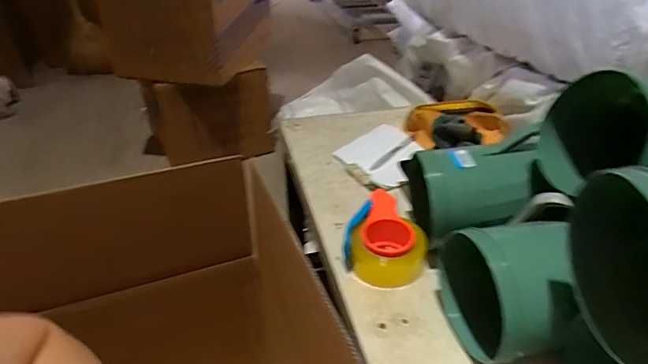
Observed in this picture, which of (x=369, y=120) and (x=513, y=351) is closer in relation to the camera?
(x=513, y=351)

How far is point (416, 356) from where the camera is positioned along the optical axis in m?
0.563

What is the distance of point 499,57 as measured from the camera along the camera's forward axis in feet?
3.447

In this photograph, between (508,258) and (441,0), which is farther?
(441,0)

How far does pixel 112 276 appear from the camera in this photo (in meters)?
1.296

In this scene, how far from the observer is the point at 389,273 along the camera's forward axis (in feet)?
2.271

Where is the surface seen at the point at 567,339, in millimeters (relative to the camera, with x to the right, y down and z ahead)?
(263, 170, 478)

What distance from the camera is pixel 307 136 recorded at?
113.8 cm

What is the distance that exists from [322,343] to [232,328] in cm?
24.6

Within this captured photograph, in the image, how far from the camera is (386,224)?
2.346 ft

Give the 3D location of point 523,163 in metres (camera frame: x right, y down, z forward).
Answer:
(0.289, -0.027, 0.640)

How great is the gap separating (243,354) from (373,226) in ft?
2.202

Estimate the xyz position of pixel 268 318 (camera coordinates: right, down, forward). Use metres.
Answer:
(-0.144, 0.354, 1.145)

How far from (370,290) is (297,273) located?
0.437m

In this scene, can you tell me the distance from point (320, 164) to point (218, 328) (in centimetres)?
50.6

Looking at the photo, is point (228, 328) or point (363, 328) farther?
point (228, 328)

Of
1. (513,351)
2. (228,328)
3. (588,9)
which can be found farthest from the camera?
(228,328)

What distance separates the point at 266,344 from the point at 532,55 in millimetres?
952

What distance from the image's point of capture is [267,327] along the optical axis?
115.8cm

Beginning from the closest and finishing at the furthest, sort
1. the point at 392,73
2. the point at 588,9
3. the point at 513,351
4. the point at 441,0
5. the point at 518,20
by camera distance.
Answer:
1. the point at 513,351
2. the point at 588,9
3. the point at 518,20
4. the point at 441,0
5. the point at 392,73

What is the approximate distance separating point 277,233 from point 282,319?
0.279 m

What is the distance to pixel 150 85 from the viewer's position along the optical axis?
8.427 feet

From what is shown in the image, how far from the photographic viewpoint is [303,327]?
117.7 cm
